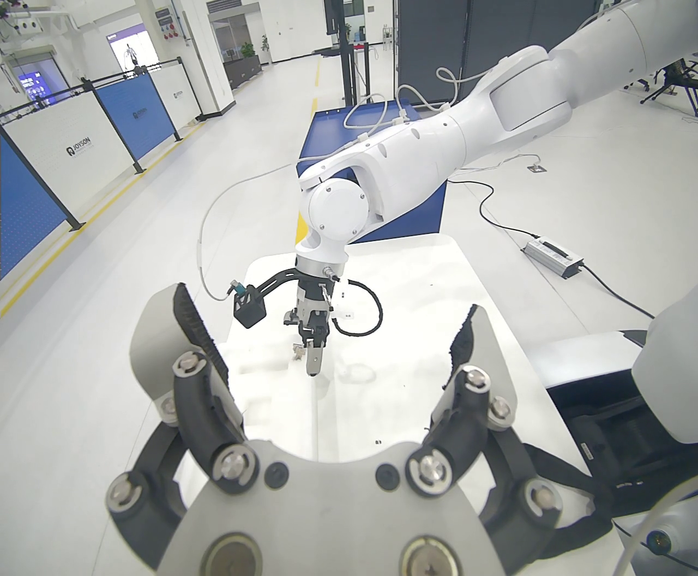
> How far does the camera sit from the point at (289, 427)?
0.41 m from the camera.
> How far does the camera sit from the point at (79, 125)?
2.61 m from the camera.
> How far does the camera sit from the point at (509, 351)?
0.48 m from the camera.
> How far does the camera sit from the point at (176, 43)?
4.17 m from the camera.
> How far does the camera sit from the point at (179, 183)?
2.98 m from the camera.
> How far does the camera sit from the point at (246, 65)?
5.73 m from the camera.
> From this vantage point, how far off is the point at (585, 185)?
Around 1.95 m.
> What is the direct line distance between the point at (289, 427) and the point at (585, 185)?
Roughly 2.80 m.
